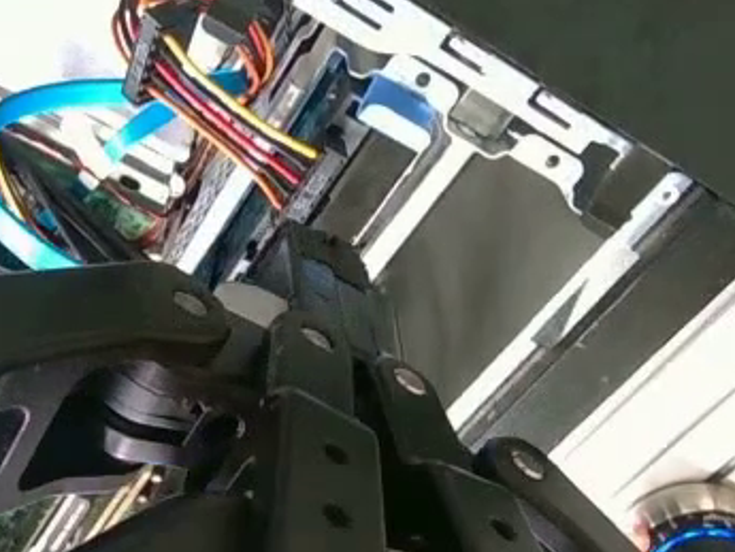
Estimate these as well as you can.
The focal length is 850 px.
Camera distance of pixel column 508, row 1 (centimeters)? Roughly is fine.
Roughly 16 centimeters from the viewpoint.
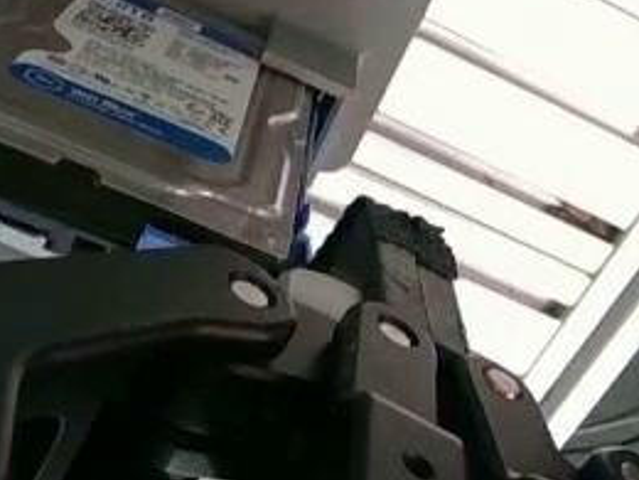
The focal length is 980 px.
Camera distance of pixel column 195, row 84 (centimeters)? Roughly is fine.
Roughly 29 centimeters from the viewpoint.
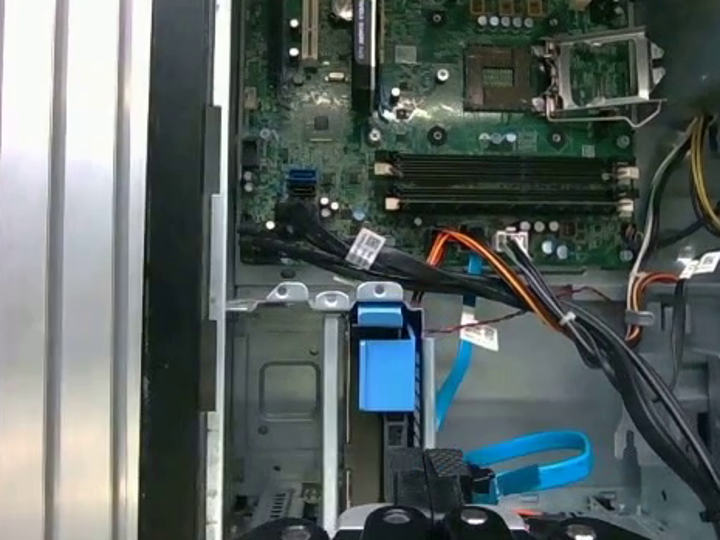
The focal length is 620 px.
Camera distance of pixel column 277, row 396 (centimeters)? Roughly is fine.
Roughly 38 centimeters from the viewpoint.
